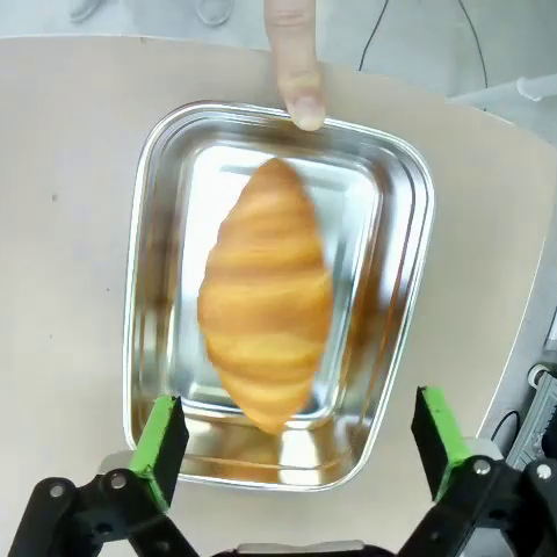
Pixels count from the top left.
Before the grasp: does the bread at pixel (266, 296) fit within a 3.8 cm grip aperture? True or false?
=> false
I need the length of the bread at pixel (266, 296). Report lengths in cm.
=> The span of the bread at pixel (266, 296) along its longest direction is 11.9 cm.
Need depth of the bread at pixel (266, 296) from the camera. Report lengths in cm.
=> The bread at pixel (266, 296) sits 18.3 cm from the camera.
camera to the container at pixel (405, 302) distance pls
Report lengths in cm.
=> Relative to the camera, the container at pixel (405, 302) sits at a depth of 18.1 cm.
